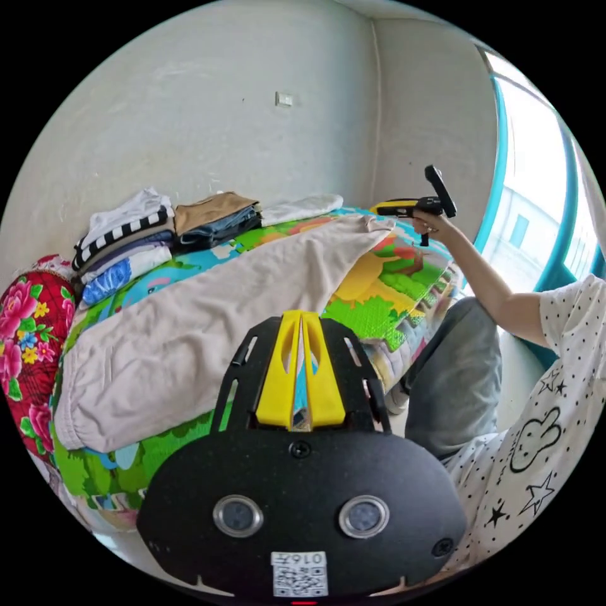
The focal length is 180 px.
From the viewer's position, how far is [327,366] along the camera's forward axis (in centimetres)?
8.1

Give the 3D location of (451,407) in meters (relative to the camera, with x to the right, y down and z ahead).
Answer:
(0.341, 0.229, 0.290)

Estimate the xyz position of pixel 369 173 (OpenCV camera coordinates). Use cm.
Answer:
(63.6, -132.3, 137.2)

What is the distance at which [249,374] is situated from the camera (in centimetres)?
7.6

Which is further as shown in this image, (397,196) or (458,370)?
(397,196)

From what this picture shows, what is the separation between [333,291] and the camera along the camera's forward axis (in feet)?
1.21

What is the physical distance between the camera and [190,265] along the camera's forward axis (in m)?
0.52

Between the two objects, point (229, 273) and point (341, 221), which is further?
point (341, 221)

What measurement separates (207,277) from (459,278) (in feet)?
2.55

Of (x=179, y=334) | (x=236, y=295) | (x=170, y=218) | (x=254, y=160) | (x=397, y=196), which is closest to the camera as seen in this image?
(x=179, y=334)

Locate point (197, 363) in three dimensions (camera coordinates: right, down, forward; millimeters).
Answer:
(-165, 84, 239)

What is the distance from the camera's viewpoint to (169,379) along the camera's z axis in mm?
214

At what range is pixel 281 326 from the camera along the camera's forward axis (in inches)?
4.16

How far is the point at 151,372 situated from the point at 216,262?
1.301 ft

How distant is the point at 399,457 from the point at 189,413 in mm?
270

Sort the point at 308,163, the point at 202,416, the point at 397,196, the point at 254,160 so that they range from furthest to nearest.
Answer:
the point at 397,196, the point at 308,163, the point at 254,160, the point at 202,416

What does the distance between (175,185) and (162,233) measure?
0.39 metres

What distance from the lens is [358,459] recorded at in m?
0.04

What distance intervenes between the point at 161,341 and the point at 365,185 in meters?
1.95

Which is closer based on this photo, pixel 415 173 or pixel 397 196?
pixel 415 173

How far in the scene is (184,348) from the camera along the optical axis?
258 millimetres

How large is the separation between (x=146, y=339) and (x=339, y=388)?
0.39 metres

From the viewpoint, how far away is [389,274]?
0.42 metres
